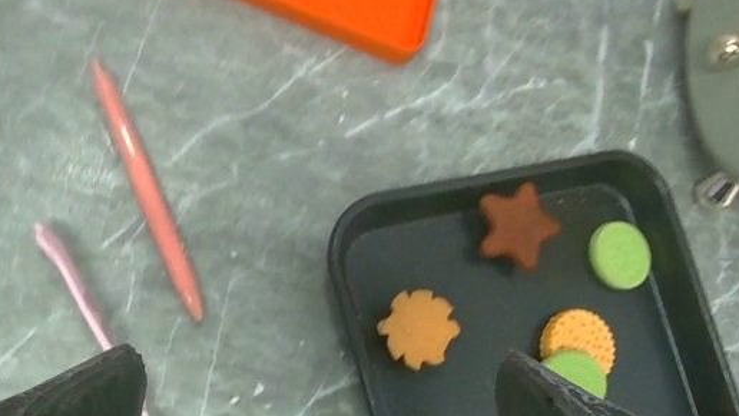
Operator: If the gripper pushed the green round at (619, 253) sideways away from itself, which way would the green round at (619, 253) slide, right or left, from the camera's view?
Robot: right
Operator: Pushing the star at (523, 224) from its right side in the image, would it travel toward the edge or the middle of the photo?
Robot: the middle
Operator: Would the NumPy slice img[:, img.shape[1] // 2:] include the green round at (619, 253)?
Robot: yes
